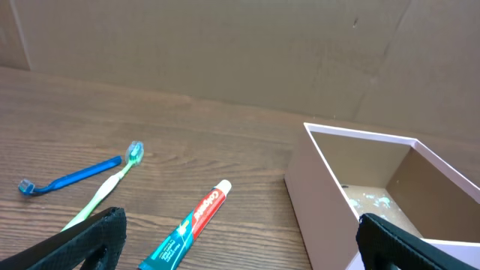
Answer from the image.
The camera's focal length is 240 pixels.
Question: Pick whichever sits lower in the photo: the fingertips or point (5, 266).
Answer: Point (5, 266).

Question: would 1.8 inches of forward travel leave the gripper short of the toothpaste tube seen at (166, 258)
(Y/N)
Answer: Y.

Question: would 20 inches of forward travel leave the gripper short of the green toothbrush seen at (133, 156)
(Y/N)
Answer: N.

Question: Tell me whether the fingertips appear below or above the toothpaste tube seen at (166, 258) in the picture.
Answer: Above.

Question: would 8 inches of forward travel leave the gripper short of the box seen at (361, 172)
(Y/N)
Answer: Y.

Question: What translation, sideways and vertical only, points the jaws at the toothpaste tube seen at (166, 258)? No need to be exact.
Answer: Left 3 inches / down 6 inches.

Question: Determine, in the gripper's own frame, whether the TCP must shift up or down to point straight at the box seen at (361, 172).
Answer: Down.

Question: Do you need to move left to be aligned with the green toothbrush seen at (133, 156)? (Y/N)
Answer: Y.

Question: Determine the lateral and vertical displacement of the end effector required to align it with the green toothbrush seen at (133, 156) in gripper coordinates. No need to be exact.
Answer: Left 6 inches / down 4 inches.

